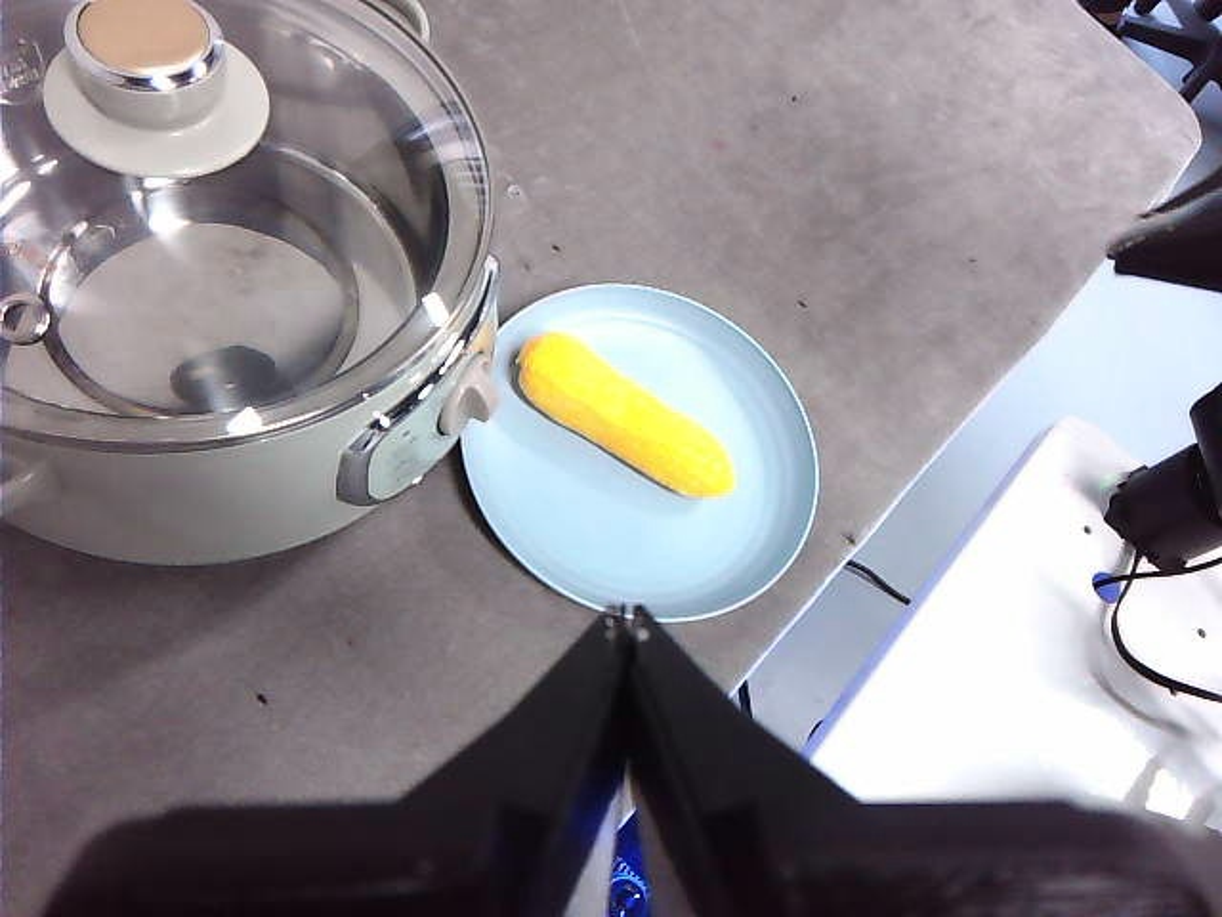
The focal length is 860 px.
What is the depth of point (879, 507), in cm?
50.5
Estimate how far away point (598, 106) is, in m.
0.581
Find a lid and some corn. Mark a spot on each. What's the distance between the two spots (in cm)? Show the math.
Lid: at (222, 285), depth ≈ 41.5 cm
Corn: at (566, 381), depth ≈ 45.6 cm
Difference across the image ≈ 16.6 cm
Depth difference = 45.6 - 41.5 = 4.1 cm
Distance = √(difference across the image² + depth difference²) = √(16.6² + 4.1²) = 17.1 cm
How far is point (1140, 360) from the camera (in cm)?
180.0
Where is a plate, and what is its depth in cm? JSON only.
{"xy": [587, 524], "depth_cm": 45.1}
